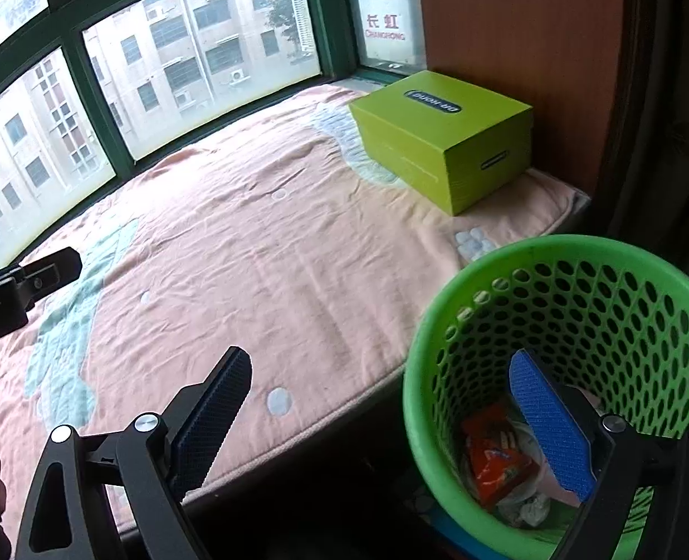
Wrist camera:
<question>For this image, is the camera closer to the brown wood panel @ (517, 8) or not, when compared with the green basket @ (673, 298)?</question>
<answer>No.</answer>
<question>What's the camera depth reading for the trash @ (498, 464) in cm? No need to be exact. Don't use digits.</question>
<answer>Twenty-six centimetres.</answer>
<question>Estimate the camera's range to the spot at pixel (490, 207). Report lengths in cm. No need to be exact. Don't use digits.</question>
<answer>Thirty-six centimetres.</answer>
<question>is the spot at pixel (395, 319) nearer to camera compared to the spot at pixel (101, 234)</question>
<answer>Yes.</answer>
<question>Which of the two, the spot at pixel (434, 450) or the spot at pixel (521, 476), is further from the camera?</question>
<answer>The spot at pixel (521, 476).</answer>
